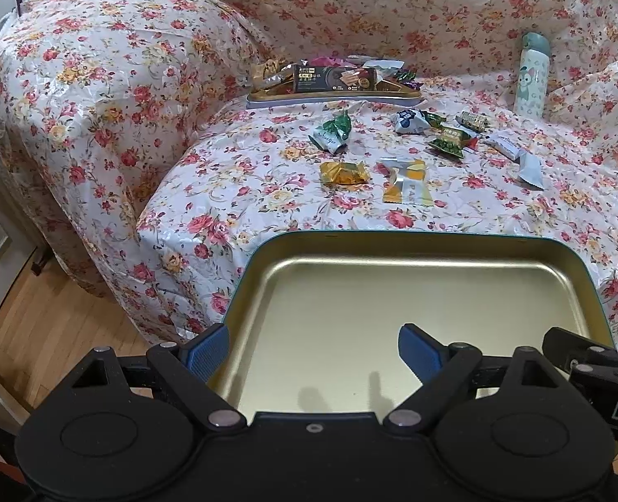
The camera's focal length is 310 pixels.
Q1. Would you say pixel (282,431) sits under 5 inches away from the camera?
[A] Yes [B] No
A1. [A] Yes

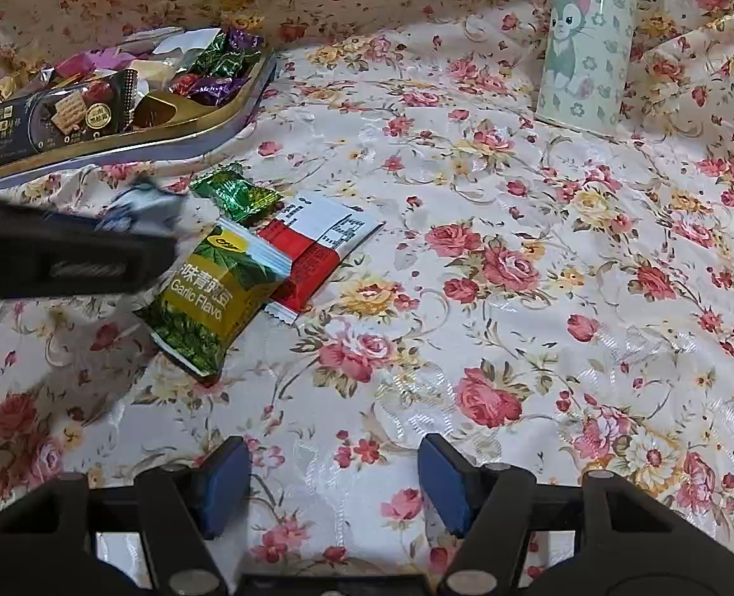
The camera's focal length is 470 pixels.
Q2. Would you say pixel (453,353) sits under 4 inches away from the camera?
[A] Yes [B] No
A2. [B] No

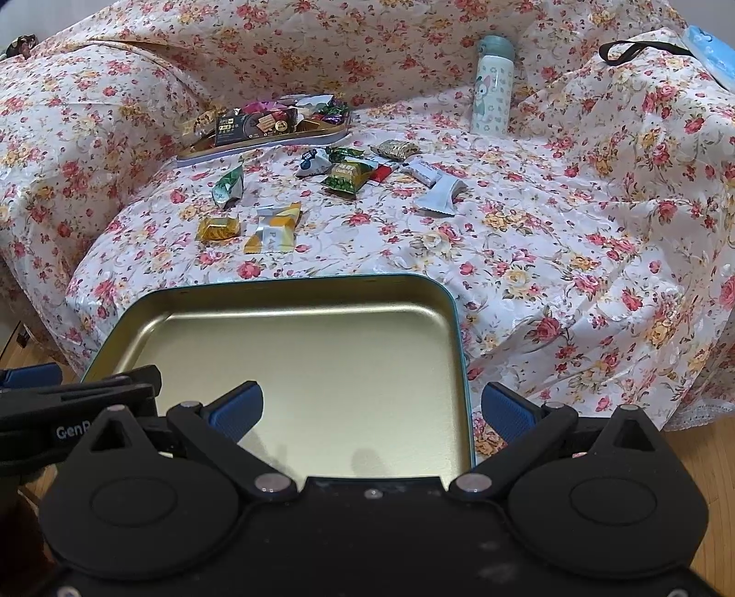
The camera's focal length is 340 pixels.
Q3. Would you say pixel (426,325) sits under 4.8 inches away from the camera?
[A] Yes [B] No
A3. [B] No

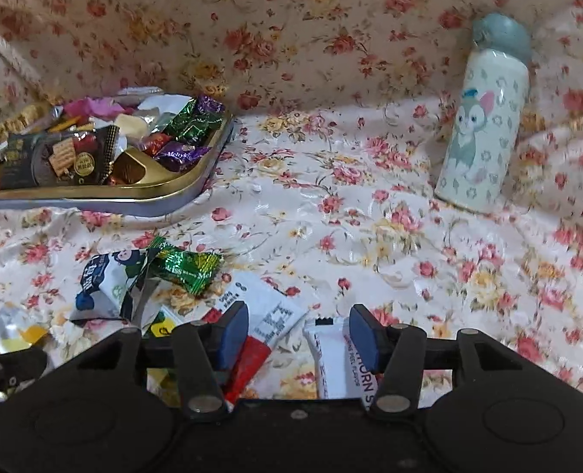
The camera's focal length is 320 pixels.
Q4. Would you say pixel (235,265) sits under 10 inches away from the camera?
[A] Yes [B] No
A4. [A] Yes

